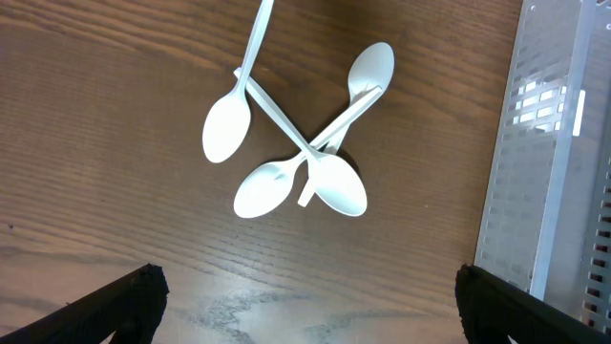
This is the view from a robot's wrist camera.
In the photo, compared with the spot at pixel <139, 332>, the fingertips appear higher.
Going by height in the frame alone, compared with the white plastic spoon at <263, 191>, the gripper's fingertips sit lower.
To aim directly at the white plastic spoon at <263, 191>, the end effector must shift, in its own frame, down.
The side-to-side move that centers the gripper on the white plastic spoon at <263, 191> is 1.5 in to the left.
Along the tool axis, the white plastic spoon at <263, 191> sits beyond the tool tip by 6.5 in.
